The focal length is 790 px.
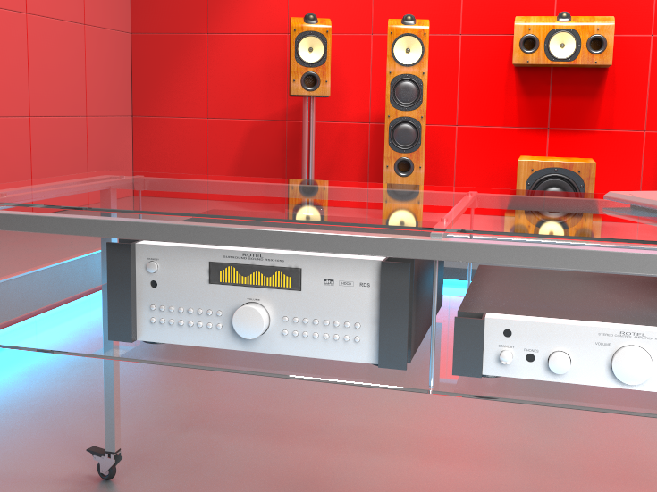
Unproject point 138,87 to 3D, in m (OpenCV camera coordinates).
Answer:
(-1.17, -0.97, 4.87)

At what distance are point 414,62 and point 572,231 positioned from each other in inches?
120

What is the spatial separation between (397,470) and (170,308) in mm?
937

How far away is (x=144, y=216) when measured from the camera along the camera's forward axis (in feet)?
13.6

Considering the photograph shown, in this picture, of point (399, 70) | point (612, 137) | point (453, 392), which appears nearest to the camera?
point (453, 392)

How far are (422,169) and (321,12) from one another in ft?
3.96

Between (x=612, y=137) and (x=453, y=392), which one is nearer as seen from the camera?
(x=453, y=392)

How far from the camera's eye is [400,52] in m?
3.88

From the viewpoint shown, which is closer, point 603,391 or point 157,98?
point 603,391

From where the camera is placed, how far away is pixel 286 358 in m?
1.13

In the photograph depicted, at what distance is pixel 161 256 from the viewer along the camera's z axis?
112cm

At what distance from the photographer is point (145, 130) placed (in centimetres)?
490

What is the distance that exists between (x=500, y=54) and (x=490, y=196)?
3.16 meters

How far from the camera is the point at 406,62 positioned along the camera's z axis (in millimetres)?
3867

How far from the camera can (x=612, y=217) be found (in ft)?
3.59

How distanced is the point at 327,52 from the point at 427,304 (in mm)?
2999

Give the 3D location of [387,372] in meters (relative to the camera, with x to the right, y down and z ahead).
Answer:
(0.08, 0.17, 1.07)

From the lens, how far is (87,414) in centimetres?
217

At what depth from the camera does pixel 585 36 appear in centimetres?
392

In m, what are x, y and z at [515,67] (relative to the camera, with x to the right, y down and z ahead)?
(1.02, -0.97, 4.25)

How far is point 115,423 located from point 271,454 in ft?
1.27

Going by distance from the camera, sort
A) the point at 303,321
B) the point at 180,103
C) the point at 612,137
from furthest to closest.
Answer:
the point at 180,103 > the point at 612,137 > the point at 303,321
